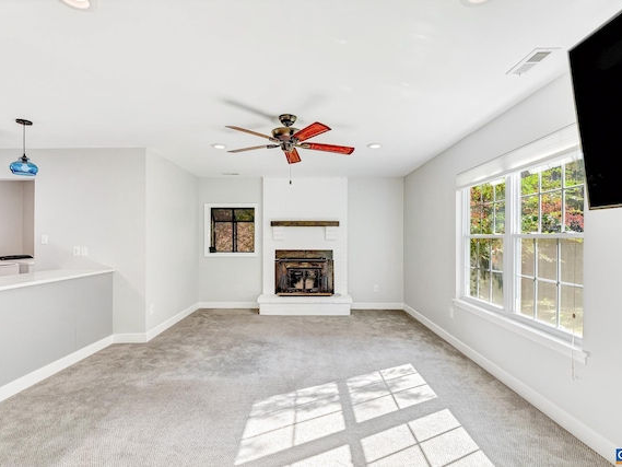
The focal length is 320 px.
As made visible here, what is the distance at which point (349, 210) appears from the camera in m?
6.01

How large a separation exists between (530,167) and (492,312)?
56.0 inches

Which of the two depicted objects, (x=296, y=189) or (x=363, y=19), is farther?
(x=296, y=189)

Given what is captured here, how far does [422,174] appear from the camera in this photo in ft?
16.5

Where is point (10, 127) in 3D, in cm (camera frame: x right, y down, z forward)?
(-308, -108, 319)

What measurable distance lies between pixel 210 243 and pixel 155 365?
299cm

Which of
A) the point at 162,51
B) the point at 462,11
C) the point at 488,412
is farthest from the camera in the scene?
the point at 488,412

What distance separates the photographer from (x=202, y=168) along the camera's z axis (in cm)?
520

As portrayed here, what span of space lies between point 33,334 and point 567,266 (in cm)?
449

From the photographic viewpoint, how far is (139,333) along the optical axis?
13.1ft

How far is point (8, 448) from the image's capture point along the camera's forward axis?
1.94 meters

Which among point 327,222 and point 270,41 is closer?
point 270,41

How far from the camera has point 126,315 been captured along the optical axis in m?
4.00

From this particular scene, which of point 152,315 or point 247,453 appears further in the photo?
point 152,315

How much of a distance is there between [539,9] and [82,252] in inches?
190

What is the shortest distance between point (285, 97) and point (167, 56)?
91cm

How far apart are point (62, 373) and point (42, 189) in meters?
2.29

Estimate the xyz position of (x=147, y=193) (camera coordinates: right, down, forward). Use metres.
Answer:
(-2.08, -0.51, 4.00)

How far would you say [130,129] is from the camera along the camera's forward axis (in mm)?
3306

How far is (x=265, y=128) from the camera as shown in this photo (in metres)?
3.26

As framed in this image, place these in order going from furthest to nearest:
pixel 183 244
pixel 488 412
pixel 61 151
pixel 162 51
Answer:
pixel 183 244 > pixel 61 151 > pixel 488 412 > pixel 162 51

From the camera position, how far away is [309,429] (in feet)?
7.12

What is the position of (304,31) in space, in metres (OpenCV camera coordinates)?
(-0.04, -1.10, 1.74)
